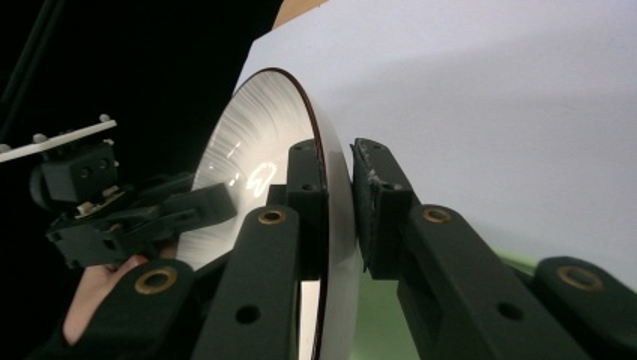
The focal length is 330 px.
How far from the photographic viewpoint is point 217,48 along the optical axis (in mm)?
823

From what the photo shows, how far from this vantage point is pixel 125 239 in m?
0.188

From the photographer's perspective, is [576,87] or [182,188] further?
[182,188]

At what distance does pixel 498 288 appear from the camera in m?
0.052

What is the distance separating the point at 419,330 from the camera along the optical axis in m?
0.071

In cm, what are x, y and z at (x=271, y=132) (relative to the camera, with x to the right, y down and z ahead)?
(-2.6, -2.6, 18.2)

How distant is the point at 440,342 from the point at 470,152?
14.4 centimetres

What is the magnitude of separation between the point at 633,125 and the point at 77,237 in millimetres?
285

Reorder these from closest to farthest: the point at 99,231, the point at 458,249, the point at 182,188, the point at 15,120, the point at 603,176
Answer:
the point at 458,249
the point at 603,176
the point at 99,231
the point at 182,188
the point at 15,120

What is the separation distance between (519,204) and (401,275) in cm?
10.4

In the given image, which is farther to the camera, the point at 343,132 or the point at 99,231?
the point at 343,132

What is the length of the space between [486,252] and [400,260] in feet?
0.078

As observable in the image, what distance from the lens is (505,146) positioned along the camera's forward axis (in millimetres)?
167

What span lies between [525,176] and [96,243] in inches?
9.26

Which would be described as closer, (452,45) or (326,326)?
(326,326)

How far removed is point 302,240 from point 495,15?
0.201 metres

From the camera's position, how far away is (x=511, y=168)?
0.528 feet

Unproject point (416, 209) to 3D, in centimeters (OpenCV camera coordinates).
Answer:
(2.4, 0.7, 7.8)

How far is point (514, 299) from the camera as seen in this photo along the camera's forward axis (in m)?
0.050

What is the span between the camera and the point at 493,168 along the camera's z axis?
0.168m

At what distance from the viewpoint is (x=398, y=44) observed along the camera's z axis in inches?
10.29

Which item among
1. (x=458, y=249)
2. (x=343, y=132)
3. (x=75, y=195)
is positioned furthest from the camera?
(x=343, y=132)

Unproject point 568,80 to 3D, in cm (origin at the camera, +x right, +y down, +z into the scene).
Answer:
(11.9, -4.7, 15.4)
